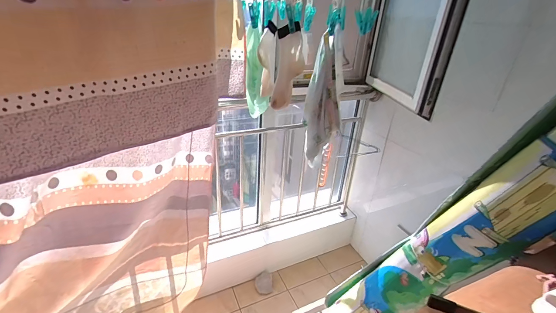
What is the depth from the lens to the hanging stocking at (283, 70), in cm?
68.0
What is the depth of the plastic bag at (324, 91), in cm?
67.6
